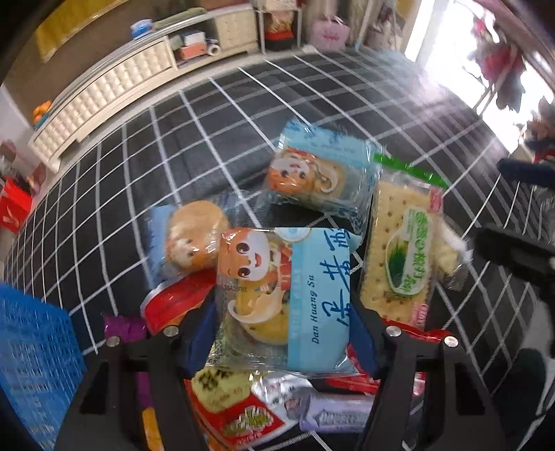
How much distance separates the camera from the point at column 393, row 70? Approximately 23.9 centimetres
From where the camera stands, is the point at column 139, row 204 or the point at column 437, row 133 closer? The point at column 139, row 204
Is the point at column 160, row 175 less than 20 centimetres from the camera? Yes
How far is it from the point at column 160, row 175 over to the point at column 139, row 204? Approximately 3.1 centimetres
What's the extra depth of the point at column 203, row 175 beyond the point at column 309, row 294? Approximately 5.5 centimetres
From this vantage point, how far off is the point at column 155, row 157? Approximately 16.8 centimetres
Please give distance of the point at column 155, row 157 from the point at column 393, row 70. Approximately 37.2 centimetres
